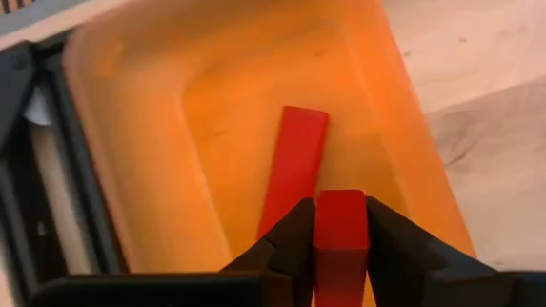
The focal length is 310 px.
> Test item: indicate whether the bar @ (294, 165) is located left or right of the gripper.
Left.
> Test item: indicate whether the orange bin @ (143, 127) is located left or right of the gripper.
Left.
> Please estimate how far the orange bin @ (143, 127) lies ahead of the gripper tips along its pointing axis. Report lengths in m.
0.081 metres.
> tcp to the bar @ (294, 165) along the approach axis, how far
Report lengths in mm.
60 millimetres.
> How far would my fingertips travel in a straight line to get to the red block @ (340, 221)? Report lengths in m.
0.023 metres.
